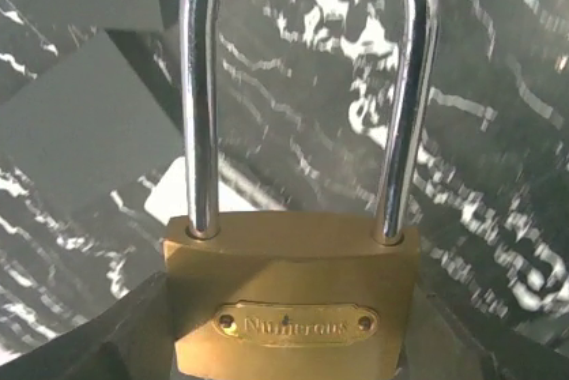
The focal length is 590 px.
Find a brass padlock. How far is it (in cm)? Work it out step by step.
Location: (290, 279)
Edge pixels: (184, 126), (418, 142)
Apparent size = √((418 − 184)² + (142 − 126)²) = 235 px
Actual size ≈ 4.9 cm
Depth = focal length × actual size ÷ apparent size = 590 × 4.9 ÷ 235 = 12.3 cm
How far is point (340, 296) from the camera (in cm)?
13.7
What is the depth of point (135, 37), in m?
0.40
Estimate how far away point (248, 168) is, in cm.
44.0
